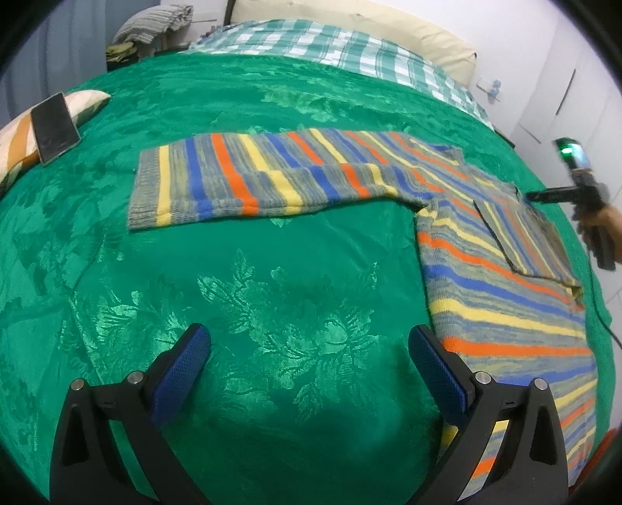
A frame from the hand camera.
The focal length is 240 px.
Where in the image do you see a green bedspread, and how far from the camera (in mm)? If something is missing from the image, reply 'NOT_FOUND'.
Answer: (233, 272), 120 mm
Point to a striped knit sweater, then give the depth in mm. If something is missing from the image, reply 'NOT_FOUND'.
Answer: (485, 248), 170 mm
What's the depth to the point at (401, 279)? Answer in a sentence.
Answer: Along the camera's viewing axis, the point at (401, 279) is 141 mm out.
